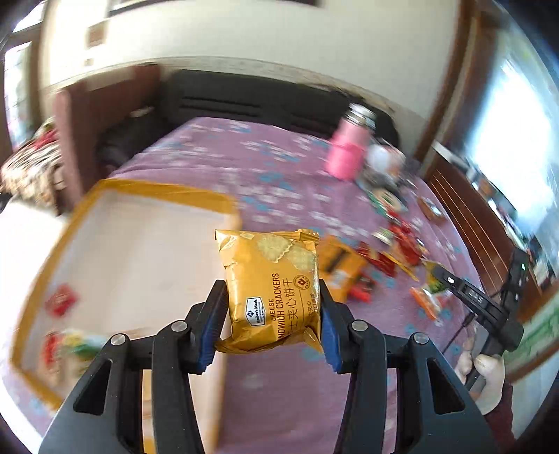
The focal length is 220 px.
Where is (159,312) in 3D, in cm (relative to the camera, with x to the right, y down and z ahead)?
(-11.9, 9.1, 20.0)

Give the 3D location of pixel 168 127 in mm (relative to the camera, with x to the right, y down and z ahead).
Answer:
(-717, -723, 1296)

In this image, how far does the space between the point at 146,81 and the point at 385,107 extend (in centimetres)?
190.9

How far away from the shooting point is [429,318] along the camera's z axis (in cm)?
26.0

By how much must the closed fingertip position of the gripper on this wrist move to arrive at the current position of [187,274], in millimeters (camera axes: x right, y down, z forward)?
(-98, 20, 114)

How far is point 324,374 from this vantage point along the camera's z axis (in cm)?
19.1

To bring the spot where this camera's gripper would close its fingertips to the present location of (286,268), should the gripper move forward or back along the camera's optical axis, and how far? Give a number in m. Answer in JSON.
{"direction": "back", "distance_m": 0.030}

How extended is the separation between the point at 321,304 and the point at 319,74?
1.761 m

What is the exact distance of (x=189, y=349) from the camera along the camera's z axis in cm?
6.8

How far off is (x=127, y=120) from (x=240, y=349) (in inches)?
63.53

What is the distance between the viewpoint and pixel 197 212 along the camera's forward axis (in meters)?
0.312

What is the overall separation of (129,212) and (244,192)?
0.203 metres

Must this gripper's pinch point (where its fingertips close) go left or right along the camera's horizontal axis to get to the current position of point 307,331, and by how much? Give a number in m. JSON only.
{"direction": "right", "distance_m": 0.019}

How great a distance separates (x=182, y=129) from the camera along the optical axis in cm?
54.5

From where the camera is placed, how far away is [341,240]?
0.348m

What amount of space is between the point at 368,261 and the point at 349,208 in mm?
128

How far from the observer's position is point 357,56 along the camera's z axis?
1.162 m

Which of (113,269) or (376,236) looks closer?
(113,269)

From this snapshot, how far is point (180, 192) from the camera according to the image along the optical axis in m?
0.296

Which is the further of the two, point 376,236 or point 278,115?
point 278,115

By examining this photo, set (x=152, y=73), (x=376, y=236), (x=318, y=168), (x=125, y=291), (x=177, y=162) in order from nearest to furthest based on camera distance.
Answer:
(x=125, y=291) < (x=376, y=236) < (x=177, y=162) < (x=318, y=168) < (x=152, y=73)

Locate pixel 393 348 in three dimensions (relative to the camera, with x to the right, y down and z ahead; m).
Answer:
(0.049, 0.047, 0.065)

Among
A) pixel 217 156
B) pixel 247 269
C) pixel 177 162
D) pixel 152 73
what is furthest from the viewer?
pixel 152 73

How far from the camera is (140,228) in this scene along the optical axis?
270mm

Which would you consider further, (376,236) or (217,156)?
(217,156)

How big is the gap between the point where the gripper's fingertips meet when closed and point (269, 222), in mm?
220

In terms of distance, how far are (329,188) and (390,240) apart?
17.1 cm
